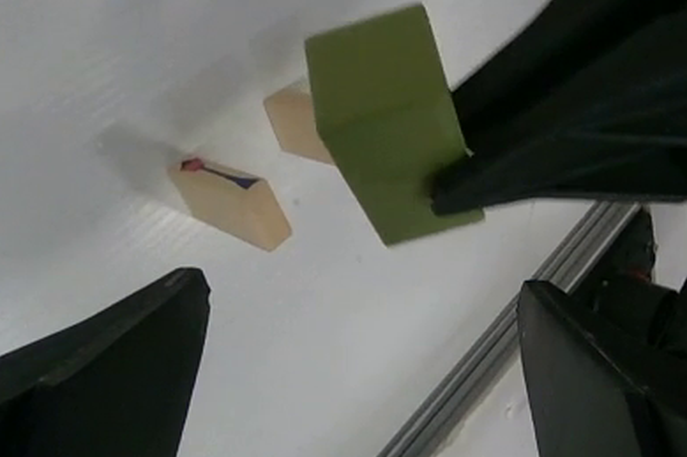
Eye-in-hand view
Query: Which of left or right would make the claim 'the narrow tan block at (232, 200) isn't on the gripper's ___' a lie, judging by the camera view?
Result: left
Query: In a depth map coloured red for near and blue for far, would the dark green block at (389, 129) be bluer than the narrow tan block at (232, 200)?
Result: no
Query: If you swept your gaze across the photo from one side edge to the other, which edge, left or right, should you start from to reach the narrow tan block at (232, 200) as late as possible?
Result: right
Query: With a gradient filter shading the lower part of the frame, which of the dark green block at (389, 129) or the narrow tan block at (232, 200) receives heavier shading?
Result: the narrow tan block
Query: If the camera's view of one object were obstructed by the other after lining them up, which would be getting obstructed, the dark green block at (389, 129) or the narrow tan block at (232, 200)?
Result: the narrow tan block
